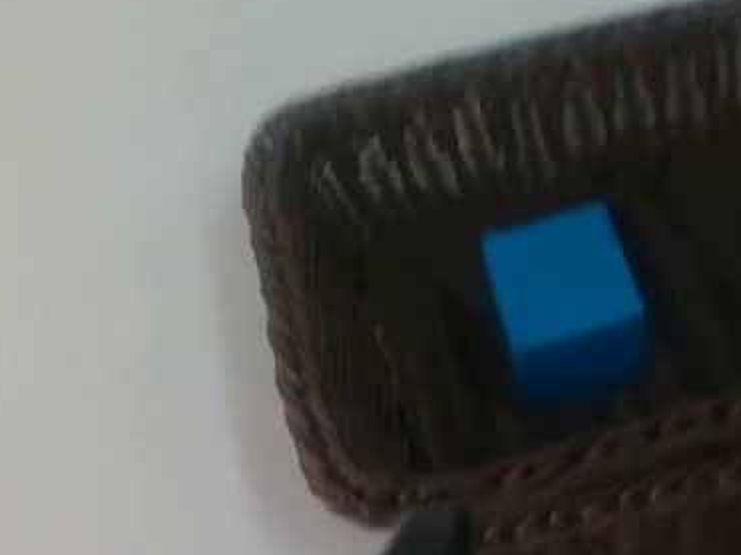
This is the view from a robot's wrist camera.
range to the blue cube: 0.439 m
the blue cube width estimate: 0.050 m
